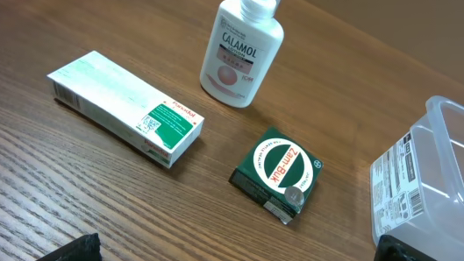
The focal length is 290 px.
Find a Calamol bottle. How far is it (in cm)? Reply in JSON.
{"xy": [241, 55], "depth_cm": 25.6}
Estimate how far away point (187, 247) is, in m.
0.207
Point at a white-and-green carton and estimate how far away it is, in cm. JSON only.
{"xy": [125, 109], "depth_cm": 22.6}
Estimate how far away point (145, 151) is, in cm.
23.1
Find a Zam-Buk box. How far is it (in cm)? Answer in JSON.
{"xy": [278, 173], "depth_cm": 24.1}
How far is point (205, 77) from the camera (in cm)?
29.7
